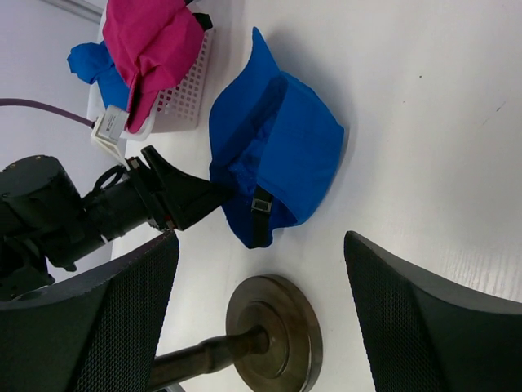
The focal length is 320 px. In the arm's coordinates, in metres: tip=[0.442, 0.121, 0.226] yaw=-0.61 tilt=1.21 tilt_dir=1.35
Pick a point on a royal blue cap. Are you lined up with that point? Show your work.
Royal blue cap: pixel (273, 155)
Where the gripper would land if lowered vertically: (421, 240)
Offset right in the image ~ -0.110 m
Offset up in the image ~ 0.088 m
Image right, in the arm's axes = (cos(yaw), sin(yaw)) = (cos(-0.61), sin(-0.61)) = (0.820, -0.573)
Image up, in the arm's axes = (-sin(yaw), cos(yaw)) = (0.573, 0.820)
Move = offset right * image right + offset up * image up = -0.110 * (0.820, -0.573) + 0.088 * (0.573, 0.820) = (-0.040, 0.135) m
Goal = tip + move = (0.442, 0.121) + (-0.040, 0.135) = (0.402, 0.256) m
Length of the move = sqrt((-0.040)**2 + 0.135**2) = 0.141 m
Lined up (within 0.02 m)? 0.141 >= 0.02, so no
